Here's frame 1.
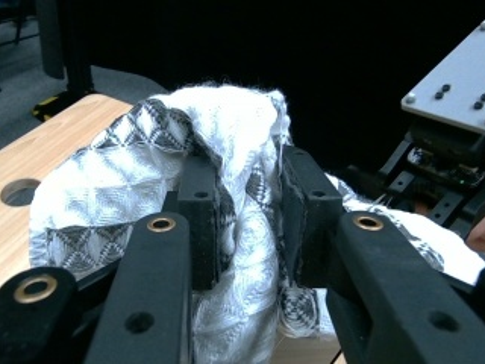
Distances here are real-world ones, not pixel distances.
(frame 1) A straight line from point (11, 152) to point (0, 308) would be 0.486 metres long.
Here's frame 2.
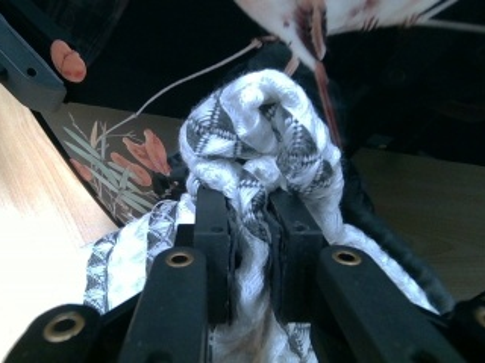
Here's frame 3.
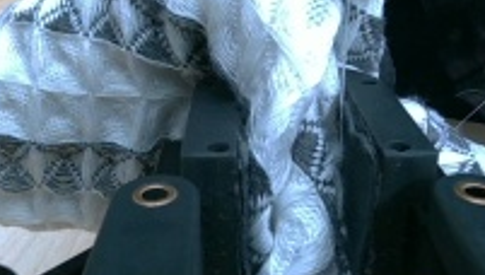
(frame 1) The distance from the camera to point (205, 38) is 1.068 metres.
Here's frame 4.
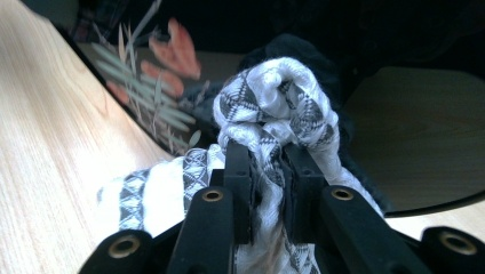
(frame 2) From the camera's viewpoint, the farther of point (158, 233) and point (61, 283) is point (61, 283).
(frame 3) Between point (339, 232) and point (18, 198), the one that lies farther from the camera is point (18, 198).
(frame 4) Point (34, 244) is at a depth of 0.144 metres.
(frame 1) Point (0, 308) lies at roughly 0.052 metres from the camera.
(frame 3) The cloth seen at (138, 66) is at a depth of 0.098 metres.
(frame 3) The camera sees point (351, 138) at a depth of 0.090 metres.
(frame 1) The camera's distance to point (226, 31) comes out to 0.986 metres.
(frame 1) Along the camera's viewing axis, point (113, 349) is 0.044 metres out.
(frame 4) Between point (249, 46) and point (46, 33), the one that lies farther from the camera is point (46, 33).
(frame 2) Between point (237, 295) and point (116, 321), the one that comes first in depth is point (116, 321).
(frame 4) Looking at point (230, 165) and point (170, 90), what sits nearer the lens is point (230, 165).
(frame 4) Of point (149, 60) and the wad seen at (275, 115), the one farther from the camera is point (149, 60).
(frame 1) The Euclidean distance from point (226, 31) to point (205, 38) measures 0.111 metres.
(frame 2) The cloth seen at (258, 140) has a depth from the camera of 0.087 metres.
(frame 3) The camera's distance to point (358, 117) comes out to 0.089 metres.
